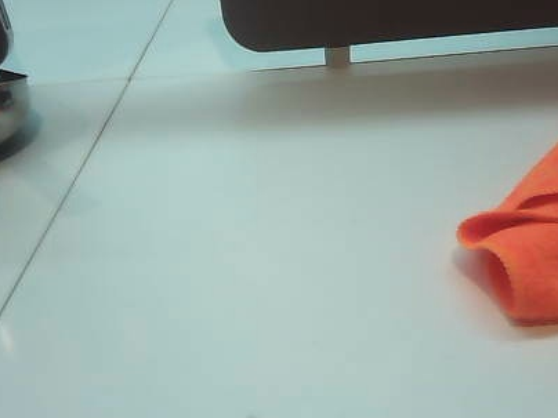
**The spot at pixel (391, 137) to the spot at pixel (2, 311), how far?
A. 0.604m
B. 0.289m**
B. 0.289m

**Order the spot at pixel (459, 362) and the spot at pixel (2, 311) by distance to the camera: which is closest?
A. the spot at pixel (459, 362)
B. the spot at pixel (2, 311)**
A. the spot at pixel (459, 362)

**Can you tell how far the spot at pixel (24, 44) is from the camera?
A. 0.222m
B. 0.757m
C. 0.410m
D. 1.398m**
B. 0.757m

